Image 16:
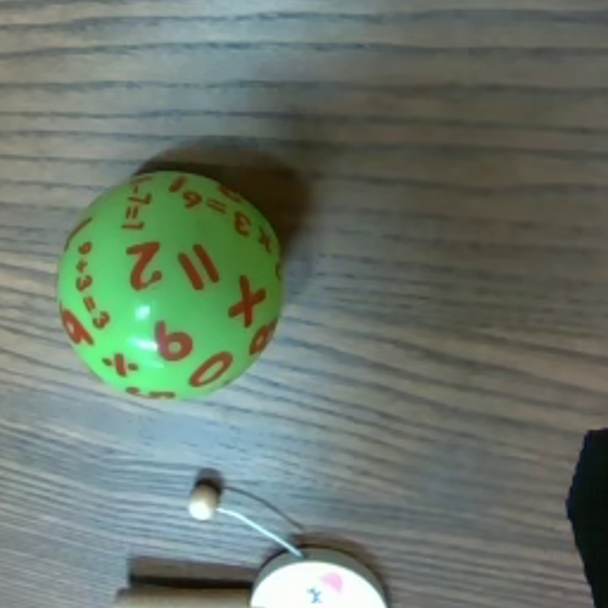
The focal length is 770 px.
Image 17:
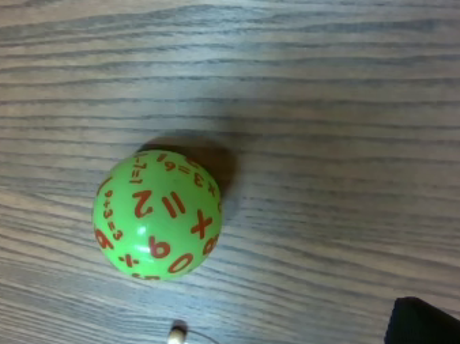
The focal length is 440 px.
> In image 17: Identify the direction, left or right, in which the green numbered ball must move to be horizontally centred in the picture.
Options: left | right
right
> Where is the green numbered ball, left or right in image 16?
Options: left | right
left
